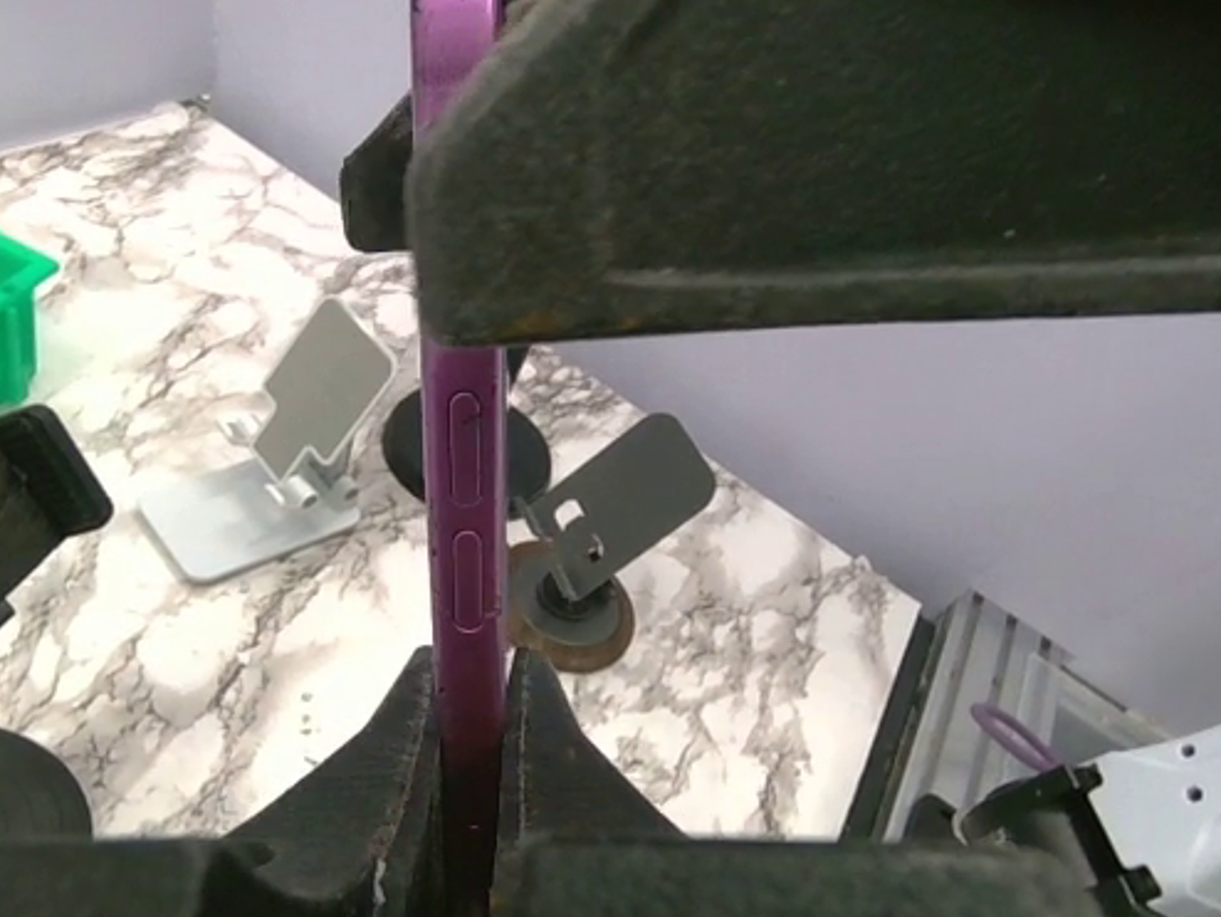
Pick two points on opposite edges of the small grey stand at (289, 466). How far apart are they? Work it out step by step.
True size ~ 15.7 cm
Opposite edges: (188, 577), (392, 356)
Apparent size = sqrt((392 - 188)**2 + (577 - 356)**2) = 301 px
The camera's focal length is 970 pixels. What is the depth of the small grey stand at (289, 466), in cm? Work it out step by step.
Depth = focal length * true size / apparent size = 970 * 15.7 / 301 = 50.6 cm
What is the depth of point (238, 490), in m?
0.546
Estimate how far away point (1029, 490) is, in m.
0.667
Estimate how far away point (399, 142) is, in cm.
14.4
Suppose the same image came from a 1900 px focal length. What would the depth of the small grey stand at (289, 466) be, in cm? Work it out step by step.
Depth = focal length * true size / apparent size = 1900 * 15.7 / 301 = 99.1 cm
